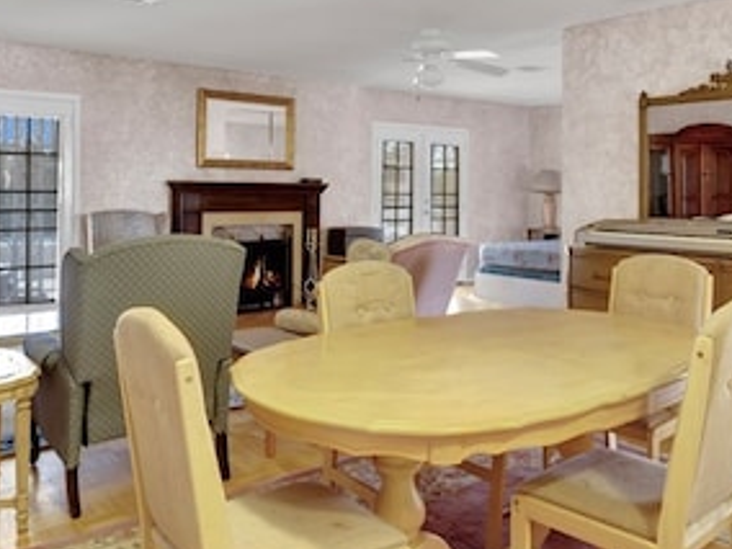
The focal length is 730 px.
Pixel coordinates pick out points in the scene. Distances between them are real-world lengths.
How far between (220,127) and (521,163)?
14.5 ft

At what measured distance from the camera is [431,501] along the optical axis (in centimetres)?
282

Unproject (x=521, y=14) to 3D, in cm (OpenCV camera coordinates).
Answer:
(98, -164, 433)

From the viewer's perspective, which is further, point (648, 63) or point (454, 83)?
point (454, 83)

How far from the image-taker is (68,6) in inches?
173

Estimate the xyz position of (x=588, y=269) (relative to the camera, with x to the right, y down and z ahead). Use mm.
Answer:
(1280, -40, 4077)

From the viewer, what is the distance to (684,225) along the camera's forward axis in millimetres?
3843

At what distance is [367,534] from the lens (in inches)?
63.4

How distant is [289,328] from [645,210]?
224 cm

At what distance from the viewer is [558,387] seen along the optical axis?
5.78ft

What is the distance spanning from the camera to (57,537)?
2657 mm

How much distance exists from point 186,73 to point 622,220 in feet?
13.6

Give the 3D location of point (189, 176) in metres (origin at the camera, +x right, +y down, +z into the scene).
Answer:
(-1.58, -0.91, 6.64)

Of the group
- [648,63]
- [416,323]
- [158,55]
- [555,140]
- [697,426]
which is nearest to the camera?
[697,426]

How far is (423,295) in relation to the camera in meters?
4.17

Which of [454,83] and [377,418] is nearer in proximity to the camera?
[377,418]

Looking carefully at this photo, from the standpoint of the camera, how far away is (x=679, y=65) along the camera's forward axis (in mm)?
4074

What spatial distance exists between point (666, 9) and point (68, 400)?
12.3 feet

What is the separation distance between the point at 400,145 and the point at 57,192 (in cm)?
377

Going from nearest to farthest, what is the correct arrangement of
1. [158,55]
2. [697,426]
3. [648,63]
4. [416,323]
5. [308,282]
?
[697,426]
[416,323]
[648,63]
[158,55]
[308,282]

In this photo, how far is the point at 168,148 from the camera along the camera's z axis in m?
6.49

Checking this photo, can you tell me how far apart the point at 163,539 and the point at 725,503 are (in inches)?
51.4

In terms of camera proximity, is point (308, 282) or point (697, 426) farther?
point (308, 282)
